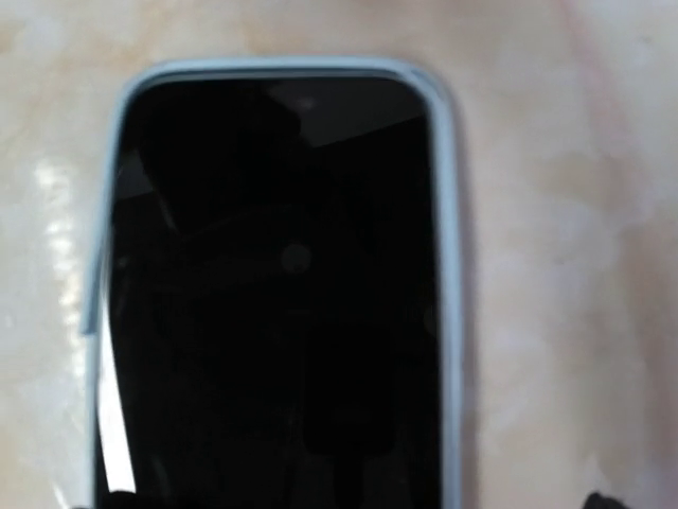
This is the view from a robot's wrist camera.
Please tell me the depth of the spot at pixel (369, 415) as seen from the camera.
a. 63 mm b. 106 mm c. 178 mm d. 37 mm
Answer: b
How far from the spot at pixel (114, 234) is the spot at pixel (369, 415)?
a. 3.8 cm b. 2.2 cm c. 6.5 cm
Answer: c
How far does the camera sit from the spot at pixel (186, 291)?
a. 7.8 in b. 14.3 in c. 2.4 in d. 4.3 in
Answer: d
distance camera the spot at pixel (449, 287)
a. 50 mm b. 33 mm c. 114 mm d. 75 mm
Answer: c
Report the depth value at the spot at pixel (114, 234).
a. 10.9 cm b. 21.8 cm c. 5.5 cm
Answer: a
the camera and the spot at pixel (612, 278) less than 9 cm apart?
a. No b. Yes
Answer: a
